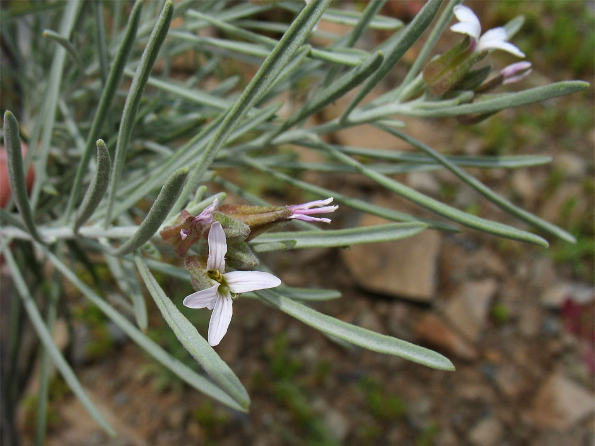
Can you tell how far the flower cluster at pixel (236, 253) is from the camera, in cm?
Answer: 12.2 cm.
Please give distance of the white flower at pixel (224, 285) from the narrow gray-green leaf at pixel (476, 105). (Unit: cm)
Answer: 5.8 cm.
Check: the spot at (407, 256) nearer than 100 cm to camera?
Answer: Yep.
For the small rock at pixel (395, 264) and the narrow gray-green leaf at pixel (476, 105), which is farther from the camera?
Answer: The small rock.
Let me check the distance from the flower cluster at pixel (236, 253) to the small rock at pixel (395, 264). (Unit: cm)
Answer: 41.9 cm.
